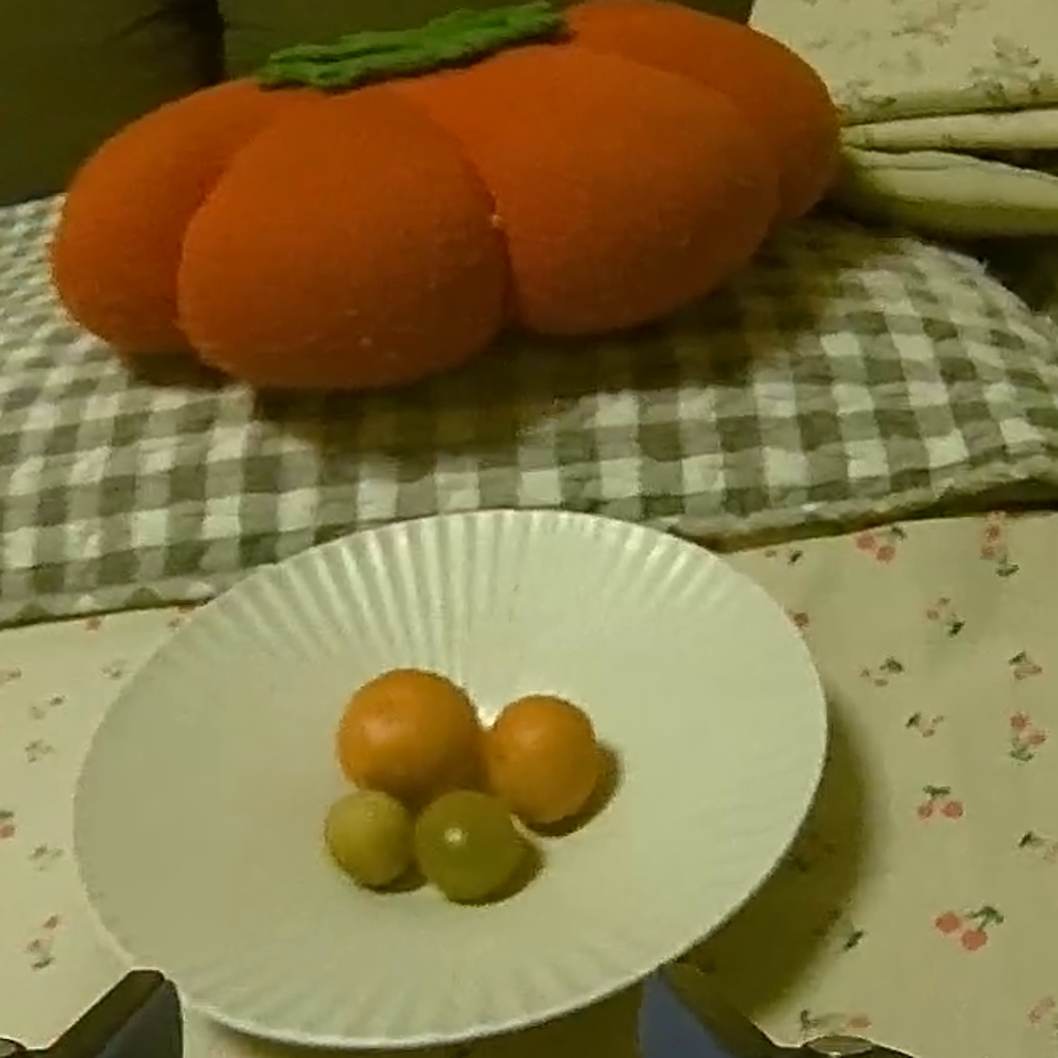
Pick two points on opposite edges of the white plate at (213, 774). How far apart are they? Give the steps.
Actual size ≈ 20.8 cm
Edge pixels: (87, 890), (814, 664)
Apparent size = √((814 − 87)² + (890 − 664)²) = 761 px
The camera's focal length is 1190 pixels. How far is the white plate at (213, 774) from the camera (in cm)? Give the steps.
Distance from the camera = focal length × actual size / apparent size = 1190 × 20.8 / 761 = 32.5 cm
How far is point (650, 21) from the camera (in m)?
0.465
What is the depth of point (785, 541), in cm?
40.9
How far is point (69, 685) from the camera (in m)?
0.453
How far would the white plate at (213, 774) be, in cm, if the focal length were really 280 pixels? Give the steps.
Distance from the camera = focal length × actual size / apparent size = 280 × 20.8 / 761 = 7.7 cm
